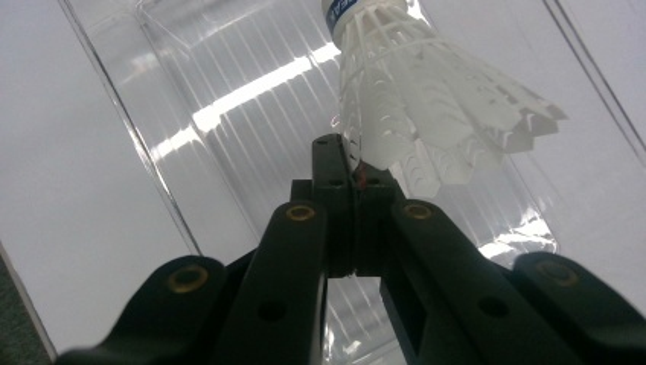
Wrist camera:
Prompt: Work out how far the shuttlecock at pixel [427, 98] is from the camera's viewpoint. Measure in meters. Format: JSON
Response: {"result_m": 0.091}

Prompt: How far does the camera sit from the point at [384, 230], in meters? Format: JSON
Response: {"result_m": 0.084}

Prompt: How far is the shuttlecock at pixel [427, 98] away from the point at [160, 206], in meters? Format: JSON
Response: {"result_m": 0.167}

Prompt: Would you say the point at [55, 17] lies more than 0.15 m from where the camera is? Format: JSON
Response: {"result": true}

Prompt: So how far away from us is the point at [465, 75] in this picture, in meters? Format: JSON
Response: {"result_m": 0.091}

